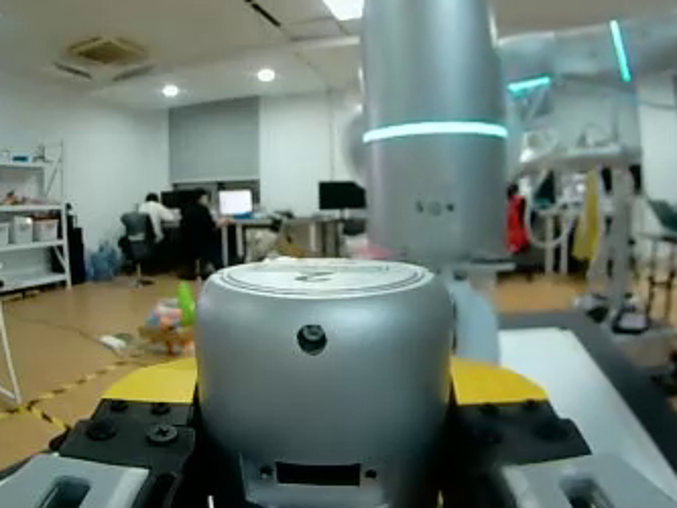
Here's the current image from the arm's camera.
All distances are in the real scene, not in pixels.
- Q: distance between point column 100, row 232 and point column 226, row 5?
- 355.5 cm
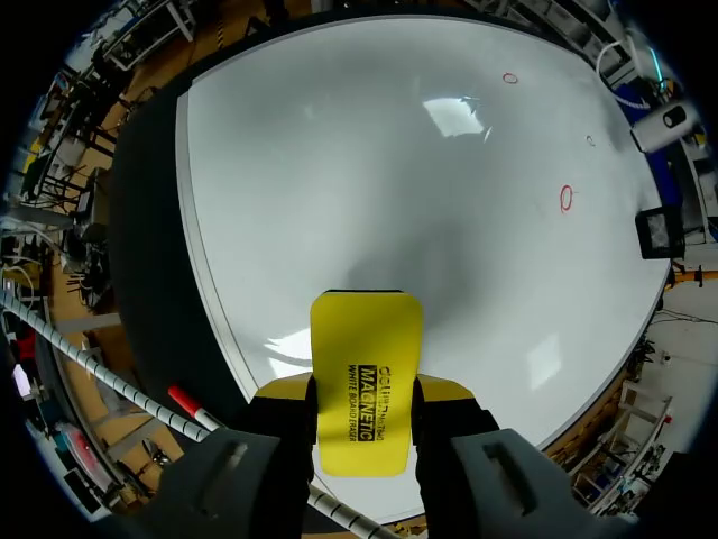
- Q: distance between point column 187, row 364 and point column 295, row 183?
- 18.7 cm
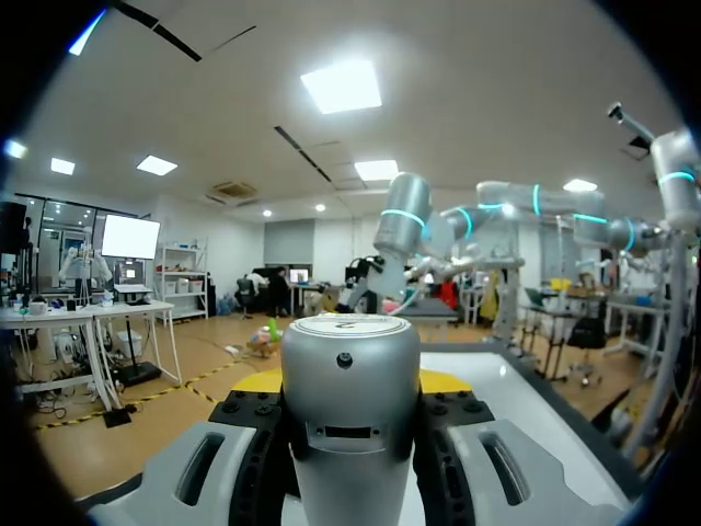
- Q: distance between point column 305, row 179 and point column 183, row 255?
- 309.5 cm
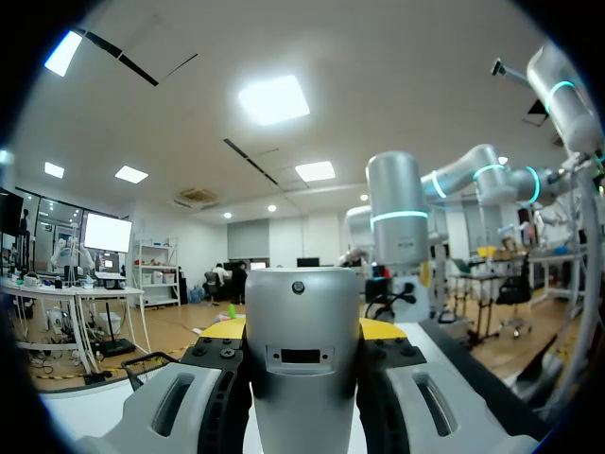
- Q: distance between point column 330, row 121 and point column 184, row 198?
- 364.7 cm
